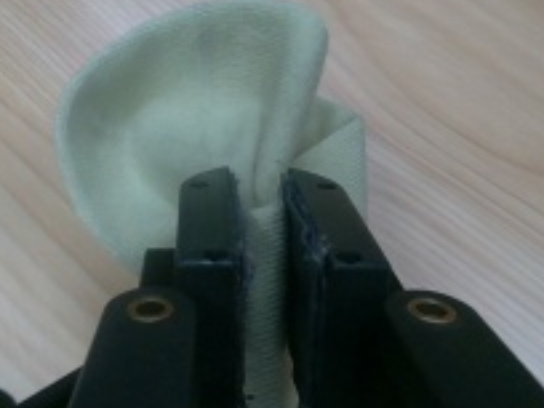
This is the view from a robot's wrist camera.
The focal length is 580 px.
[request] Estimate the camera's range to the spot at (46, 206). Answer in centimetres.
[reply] 15.2
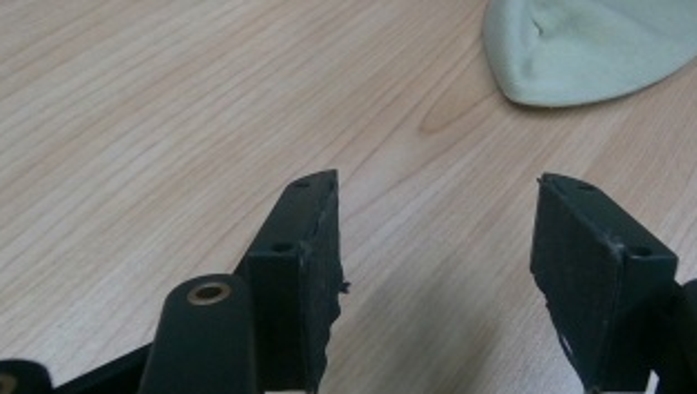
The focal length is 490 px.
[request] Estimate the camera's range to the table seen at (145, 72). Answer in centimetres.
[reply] 16.9
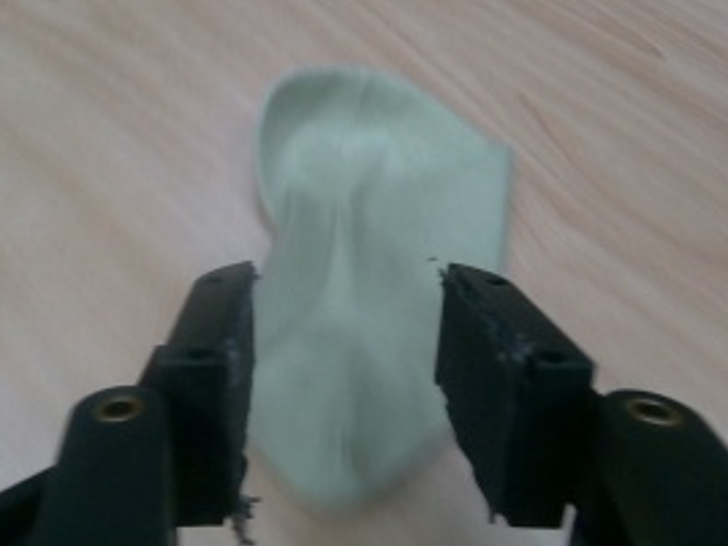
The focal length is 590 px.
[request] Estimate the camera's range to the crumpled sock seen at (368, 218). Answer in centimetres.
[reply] 18.8
